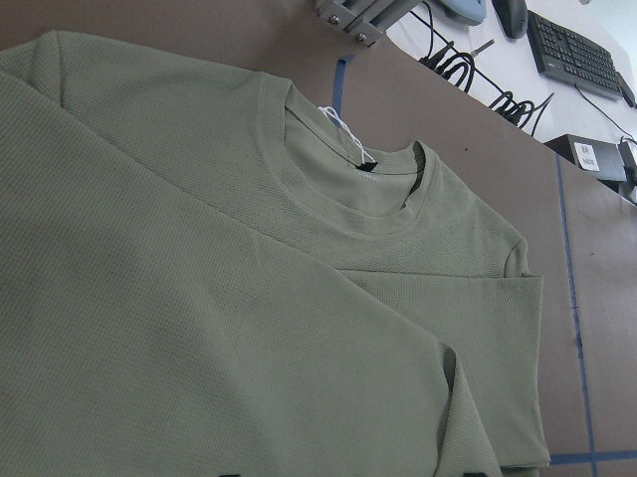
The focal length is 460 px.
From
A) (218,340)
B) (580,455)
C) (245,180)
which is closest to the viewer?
(218,340)

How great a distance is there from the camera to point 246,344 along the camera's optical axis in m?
0.298

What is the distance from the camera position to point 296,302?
1.081 ft

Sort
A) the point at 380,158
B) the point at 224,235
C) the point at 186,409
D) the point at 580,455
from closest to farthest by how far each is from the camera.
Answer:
the point at 186,409
the point at 224,235
the point at 380,158
the point at 580,455

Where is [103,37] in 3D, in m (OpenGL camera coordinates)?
(-0.136, 0.129, -0.291)

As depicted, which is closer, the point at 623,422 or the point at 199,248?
the point at 199,248

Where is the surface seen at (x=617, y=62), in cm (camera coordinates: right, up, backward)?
(86.4, 52.0, -133.1)

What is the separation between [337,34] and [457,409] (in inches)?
13.96

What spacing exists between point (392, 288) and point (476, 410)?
0.451ft

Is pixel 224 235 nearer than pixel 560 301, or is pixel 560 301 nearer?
pixel 224 235

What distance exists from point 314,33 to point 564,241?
43.6 cm

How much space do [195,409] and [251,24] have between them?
0.291 m

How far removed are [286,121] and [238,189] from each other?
7.9cm

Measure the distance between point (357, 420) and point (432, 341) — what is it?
0.359 feet

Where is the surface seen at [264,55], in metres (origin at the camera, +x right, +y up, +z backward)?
(-0.044, 0.150, -0.372)

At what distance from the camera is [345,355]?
346mm

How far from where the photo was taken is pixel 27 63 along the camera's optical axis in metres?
0.261

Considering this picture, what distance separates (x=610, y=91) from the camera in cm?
117.3

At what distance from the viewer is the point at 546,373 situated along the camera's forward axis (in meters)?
0.519

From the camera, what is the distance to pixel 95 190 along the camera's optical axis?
26.6 centimetres

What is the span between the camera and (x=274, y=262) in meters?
0.326

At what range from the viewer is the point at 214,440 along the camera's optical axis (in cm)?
27.1

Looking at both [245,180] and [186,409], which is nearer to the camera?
[186,409]
